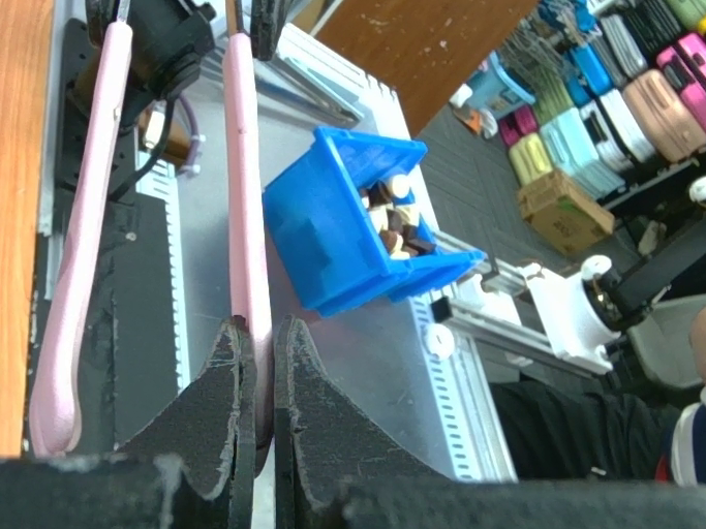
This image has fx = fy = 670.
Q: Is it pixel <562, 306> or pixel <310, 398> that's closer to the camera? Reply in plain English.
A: Pixel <310, 398> is closer to the camera.
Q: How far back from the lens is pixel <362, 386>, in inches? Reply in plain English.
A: 26.4 inches or so.
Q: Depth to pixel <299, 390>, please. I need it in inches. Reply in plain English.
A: Its depth is about 3.9 inches.
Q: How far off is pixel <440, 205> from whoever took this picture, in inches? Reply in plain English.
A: 124.2 inches or so.
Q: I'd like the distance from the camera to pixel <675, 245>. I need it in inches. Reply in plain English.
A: The camera is 36.2 inches from pixel <675, 245>.
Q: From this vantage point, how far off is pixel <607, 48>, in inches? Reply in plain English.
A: 161.9 inches from the camera.
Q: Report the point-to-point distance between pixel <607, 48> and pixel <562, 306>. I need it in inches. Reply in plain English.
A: Approximately 139.3 inches.
